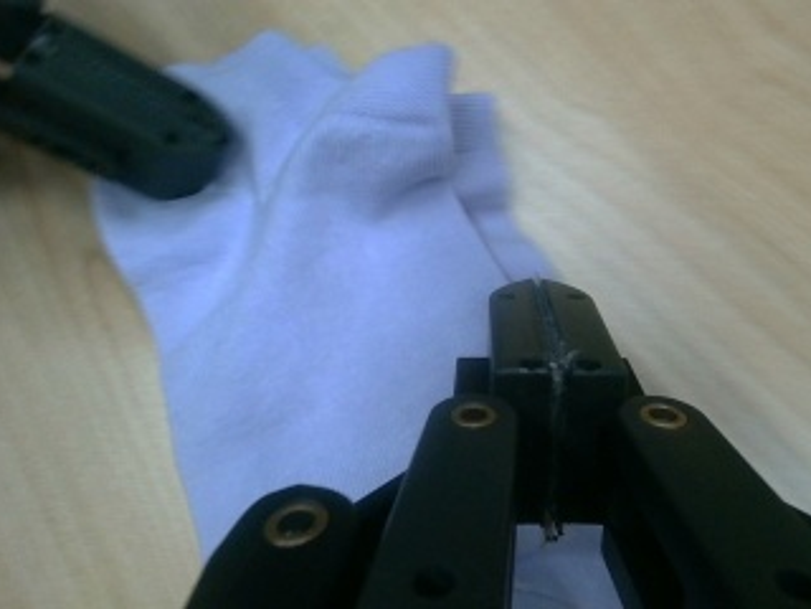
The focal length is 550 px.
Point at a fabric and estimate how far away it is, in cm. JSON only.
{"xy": [315, 272], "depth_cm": 13.4}
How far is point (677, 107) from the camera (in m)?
0.156
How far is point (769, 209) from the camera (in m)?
0.146
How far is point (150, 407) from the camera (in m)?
0.130
